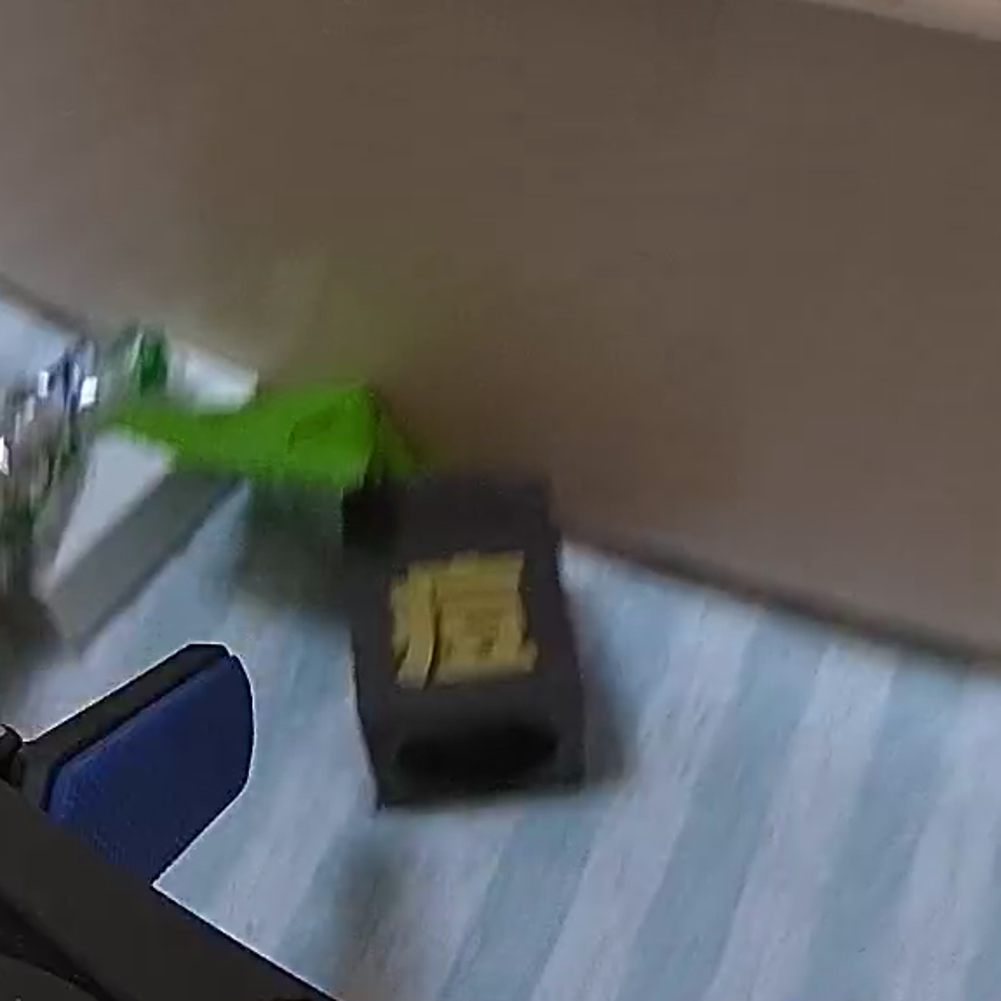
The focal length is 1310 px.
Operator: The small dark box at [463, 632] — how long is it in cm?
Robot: 5.0 centimeters
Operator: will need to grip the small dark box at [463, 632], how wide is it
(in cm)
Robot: 3.1 centimeters
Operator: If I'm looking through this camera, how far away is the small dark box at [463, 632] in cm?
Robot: 17.8 centimeters
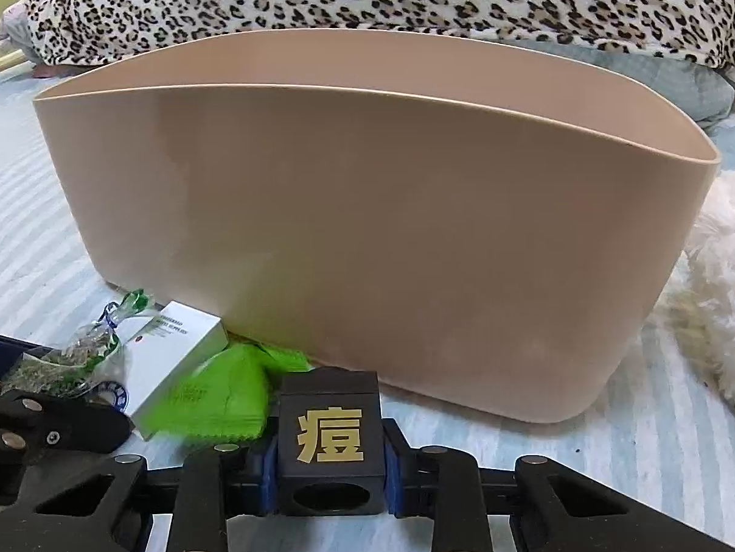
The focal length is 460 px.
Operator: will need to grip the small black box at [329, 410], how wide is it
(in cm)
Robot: 2.8 centimeters
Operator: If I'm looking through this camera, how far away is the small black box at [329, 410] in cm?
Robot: 12.4 centimeters
